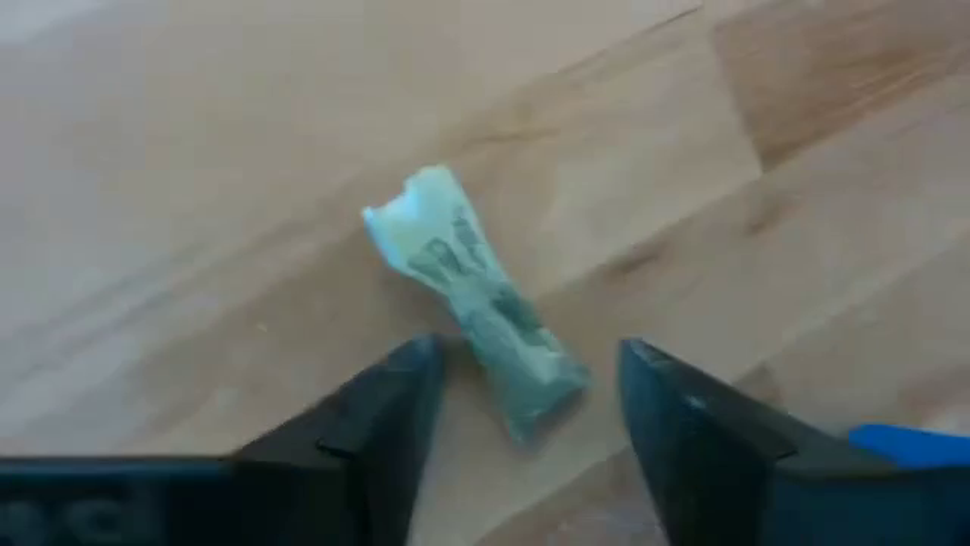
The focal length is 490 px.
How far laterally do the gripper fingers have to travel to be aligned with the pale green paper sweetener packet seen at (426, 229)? Left 2.2cm.
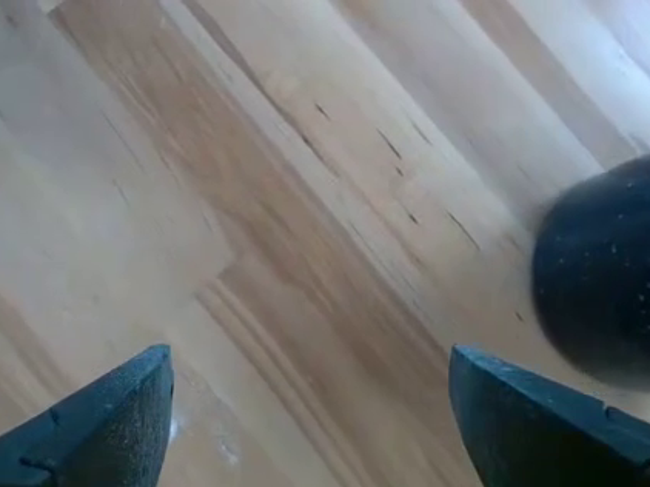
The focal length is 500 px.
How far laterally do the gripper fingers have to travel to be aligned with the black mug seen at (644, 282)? Right 9.6cm.
